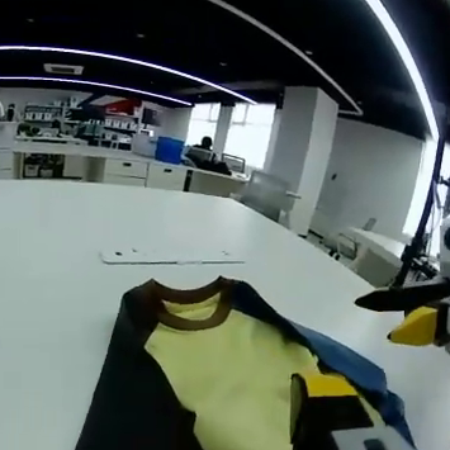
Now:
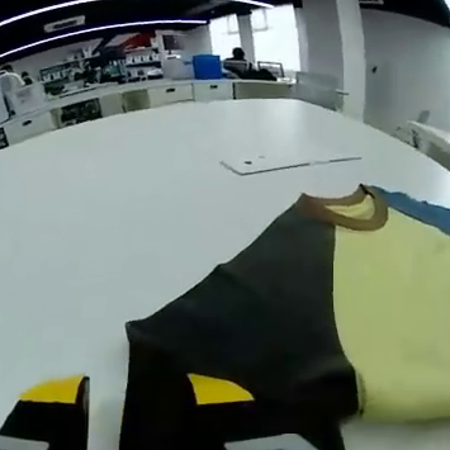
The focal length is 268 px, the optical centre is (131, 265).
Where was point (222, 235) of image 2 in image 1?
[56, 306]
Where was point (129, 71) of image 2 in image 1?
[105, 133]
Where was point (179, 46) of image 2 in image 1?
[156, 122]
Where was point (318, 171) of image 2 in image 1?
[188, 269]
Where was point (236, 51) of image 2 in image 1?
[205, 140]
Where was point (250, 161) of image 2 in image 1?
[120, 253]
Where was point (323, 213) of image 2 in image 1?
[156, 305]
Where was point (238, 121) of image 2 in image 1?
[151, 212]
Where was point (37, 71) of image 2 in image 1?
[23, 106]
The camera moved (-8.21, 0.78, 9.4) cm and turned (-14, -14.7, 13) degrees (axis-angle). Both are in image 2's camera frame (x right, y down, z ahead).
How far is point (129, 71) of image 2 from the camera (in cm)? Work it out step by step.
In image 1: (105, 133)
Lens distortion: too large to triangulate
Depth by eye ≈ 441.5 cm
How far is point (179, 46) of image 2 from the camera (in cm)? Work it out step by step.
In image 1: (156, 122)
Lens distortion: too large to triangulate
Depth by eye ≈ 369.6 cm
